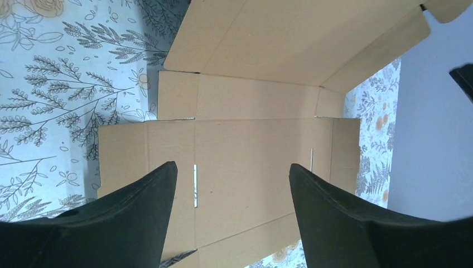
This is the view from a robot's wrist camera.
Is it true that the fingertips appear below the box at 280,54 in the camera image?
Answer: Yes.
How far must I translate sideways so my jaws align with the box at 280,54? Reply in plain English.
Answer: To be in line with the box at 280,54, the fingertips should slide 5.9 centimeters to the right.
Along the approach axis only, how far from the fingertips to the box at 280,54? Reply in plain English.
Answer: The approach depth from the fingertips to the box at 280,54 is about 21.1 centimeters.
